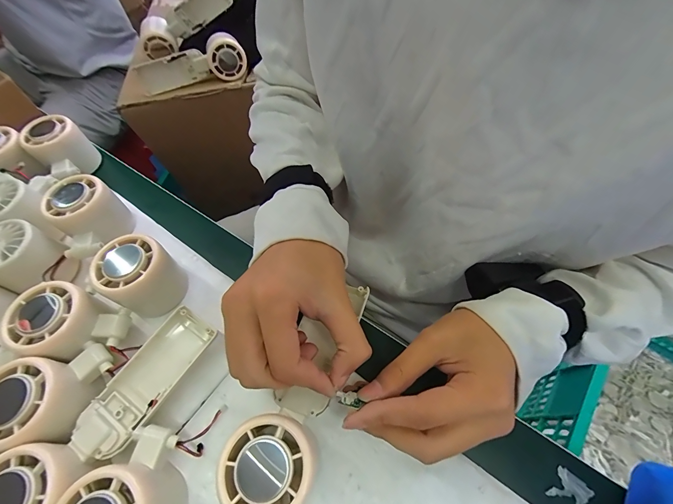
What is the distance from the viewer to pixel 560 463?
23.4cm

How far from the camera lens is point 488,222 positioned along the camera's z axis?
9.09 inches

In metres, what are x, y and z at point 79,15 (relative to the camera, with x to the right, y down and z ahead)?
(-0.531, -0.488, 0.673)

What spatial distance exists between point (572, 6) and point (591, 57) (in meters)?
0.025

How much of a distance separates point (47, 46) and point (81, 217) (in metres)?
0.689

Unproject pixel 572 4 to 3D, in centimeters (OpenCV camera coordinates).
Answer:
(10.1, -10.6, 13.9)

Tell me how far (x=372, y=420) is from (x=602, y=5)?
23.1 centimetres

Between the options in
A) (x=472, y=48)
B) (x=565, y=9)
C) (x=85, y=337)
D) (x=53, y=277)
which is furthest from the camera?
(x=53, y=277)

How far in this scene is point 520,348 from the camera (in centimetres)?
23.4

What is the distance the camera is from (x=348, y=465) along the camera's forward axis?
231mm

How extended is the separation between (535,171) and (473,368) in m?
0.125

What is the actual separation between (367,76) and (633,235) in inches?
8.55

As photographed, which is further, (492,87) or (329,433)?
(329,433)

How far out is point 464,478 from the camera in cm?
22.4

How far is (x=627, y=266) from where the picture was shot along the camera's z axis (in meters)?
0.274

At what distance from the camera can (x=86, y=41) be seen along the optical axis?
2.503 ft

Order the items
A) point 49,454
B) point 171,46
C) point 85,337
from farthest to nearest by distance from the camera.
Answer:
point 171,46 > point 85,337 > point 49,454

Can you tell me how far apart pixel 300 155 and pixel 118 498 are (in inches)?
10.56

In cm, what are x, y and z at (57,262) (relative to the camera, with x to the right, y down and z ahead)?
(-25.0, 0.9, 29.2)

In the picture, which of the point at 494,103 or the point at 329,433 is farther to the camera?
the point at 329,433

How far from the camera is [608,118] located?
0.163m

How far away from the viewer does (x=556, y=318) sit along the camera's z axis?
23.3 cm
